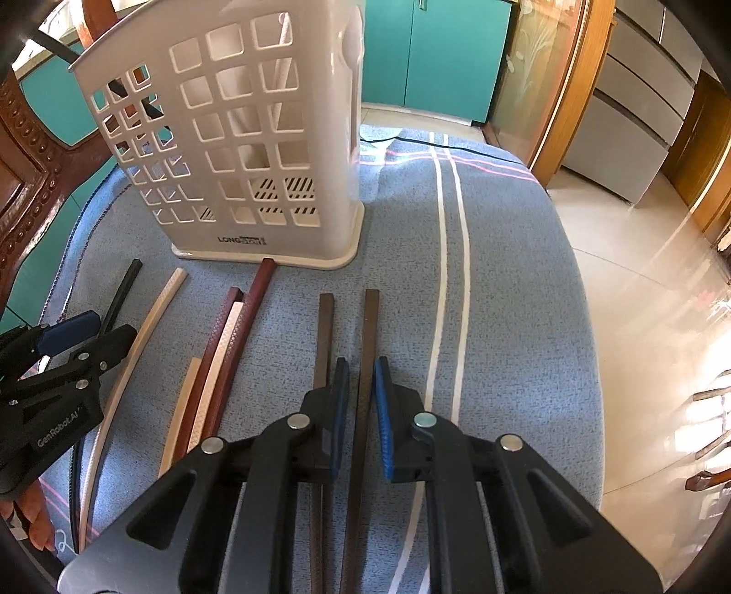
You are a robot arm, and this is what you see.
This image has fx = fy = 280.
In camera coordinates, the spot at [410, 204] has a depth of 17.5 cm.
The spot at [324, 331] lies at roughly 13.3 cm from the camera.
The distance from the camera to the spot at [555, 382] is 11.1 cm.
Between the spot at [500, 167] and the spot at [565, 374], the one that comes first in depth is the spot at [565, 374].
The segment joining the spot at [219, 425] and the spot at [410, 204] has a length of 16.8 cm.
